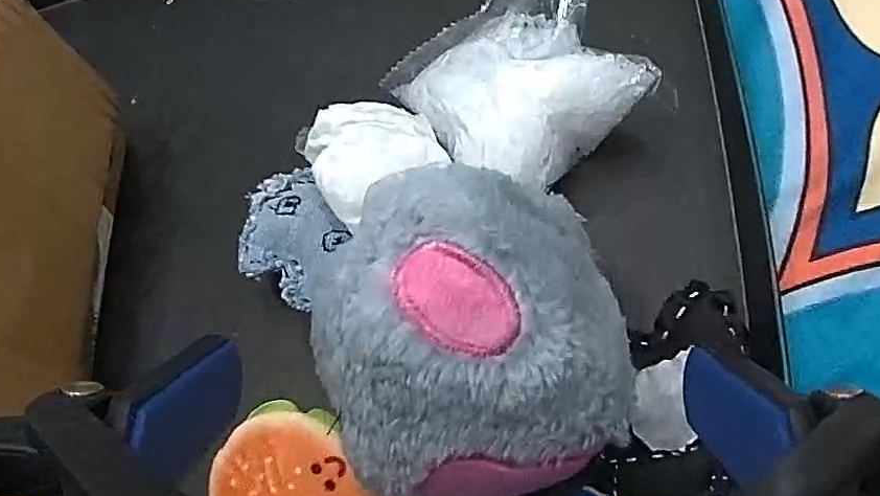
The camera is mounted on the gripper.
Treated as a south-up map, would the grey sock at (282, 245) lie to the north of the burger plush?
no
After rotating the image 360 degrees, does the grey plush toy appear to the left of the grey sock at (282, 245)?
no
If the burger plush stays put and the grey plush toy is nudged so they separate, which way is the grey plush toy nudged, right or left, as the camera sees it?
right
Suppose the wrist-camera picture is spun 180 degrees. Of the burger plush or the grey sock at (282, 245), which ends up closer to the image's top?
the burger plush
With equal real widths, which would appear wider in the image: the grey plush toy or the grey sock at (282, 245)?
the grey plush toy
